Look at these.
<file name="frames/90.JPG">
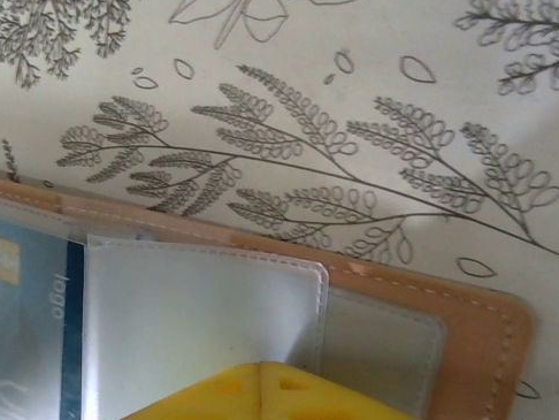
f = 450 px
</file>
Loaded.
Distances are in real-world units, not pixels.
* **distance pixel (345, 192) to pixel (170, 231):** 4.0 centimeters.
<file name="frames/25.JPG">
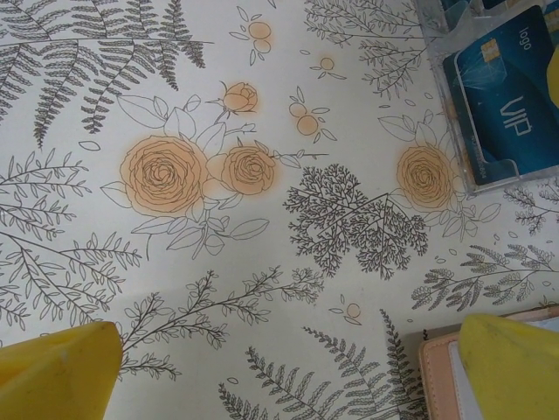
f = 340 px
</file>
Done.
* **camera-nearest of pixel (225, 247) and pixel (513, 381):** Pixel (513, 381).
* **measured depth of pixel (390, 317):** 18.0 centimeters.
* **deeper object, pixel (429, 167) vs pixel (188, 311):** Pixel (429, 167).
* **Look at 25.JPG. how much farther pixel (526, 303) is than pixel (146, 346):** 5.6 centimeters.
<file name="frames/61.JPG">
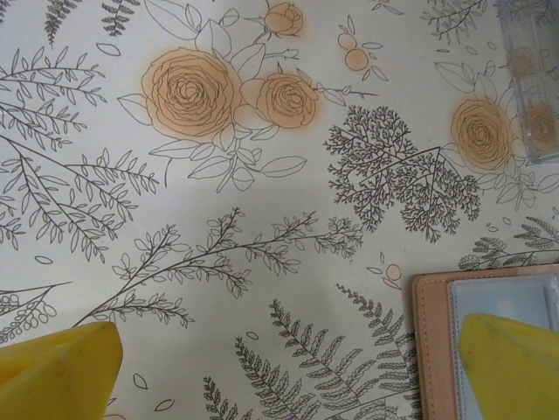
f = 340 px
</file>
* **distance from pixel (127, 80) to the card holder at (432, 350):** 17.0 centimeters.
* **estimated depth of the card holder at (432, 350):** 14.7 centimeters.
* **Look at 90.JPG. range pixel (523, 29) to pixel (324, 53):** 3.3 centimeters.
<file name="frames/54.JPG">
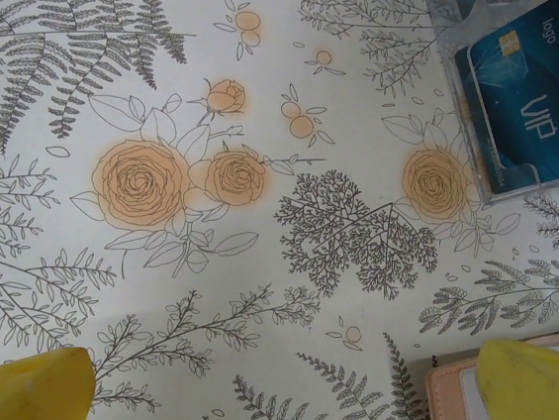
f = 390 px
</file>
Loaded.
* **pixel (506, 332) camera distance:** 19.8 centimeters.
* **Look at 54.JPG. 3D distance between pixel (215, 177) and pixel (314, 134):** 5.4 centimeters.
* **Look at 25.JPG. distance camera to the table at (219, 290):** 16.1 centimeters.
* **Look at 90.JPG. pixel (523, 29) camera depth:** 7.6 centimeters.
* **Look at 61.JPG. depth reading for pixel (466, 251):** 16.5 centimeters.
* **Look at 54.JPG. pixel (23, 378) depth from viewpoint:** 7.3 centimeters.
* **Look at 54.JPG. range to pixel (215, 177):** 17.6 centimeters.
